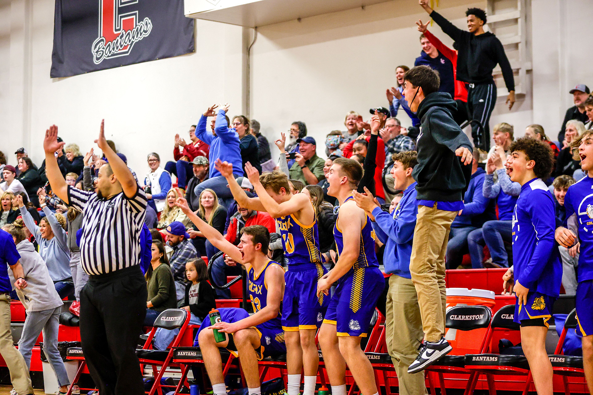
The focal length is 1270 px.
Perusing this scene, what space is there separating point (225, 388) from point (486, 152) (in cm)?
642

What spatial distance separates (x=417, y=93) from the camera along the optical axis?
8273 millimetres

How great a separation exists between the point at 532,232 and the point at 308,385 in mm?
2431

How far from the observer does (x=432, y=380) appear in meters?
10.6

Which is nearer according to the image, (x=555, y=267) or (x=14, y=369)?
(x=555, y=267)

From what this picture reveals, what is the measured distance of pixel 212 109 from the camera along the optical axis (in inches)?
675

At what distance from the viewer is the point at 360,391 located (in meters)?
10.3

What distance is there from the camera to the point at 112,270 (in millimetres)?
8273

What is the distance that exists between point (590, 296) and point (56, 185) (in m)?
3.72

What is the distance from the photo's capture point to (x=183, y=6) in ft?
81.0

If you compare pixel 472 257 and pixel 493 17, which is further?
pixel 493 17

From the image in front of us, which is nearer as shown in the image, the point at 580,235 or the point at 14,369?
the point at 580,235

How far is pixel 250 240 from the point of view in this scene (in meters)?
11.1

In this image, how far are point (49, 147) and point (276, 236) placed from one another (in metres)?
4.89

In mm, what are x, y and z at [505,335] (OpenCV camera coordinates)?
(1823, 1202, 11070)

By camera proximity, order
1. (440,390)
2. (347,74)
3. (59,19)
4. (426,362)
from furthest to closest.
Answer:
1. (59,19)
2. (347,74)
3. (440,390)
4. (426,362)

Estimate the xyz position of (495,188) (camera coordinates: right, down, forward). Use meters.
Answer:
(2.11, -0.10, 13.45)

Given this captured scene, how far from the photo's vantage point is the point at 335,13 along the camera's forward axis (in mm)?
22828

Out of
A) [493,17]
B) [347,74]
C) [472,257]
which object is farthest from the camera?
[347,74]

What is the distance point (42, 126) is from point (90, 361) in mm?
23046

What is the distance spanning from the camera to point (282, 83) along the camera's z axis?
2417 cm

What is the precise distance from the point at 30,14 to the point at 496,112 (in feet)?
52.8

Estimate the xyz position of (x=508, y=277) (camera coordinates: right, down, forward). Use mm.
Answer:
(1495, 565, 8961)
